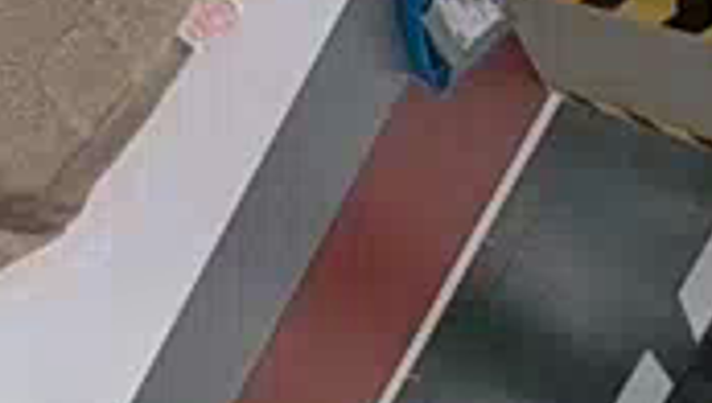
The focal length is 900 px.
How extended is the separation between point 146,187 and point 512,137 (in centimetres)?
258.4

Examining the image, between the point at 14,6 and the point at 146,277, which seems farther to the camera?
the point at 146,277

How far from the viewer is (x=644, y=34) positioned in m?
2.196

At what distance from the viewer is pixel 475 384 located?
3652 mm

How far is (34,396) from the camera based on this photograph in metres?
0.382

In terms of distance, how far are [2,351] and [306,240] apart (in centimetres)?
176.8

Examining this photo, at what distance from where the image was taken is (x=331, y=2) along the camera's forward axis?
1.479ft

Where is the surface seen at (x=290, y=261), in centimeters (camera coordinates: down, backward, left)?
(14.1, -209.8, 16.1)

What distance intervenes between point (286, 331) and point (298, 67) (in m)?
1.808

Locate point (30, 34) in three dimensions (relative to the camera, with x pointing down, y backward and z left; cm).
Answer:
(-5.7, -29.5, 11.0)

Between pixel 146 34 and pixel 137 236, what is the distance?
4.34 inches

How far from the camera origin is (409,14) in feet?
6.653

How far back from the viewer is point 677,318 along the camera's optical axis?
22.042 feet

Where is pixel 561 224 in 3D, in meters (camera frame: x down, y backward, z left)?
(0.101, -3.721, -0.789)

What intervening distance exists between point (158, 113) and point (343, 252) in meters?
1.924

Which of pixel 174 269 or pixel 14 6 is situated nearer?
pixel 14 6

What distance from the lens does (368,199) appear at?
7.534 feet

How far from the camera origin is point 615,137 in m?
3.792

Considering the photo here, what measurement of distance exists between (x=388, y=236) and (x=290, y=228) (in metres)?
0.500

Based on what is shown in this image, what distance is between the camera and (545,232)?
356.3cm
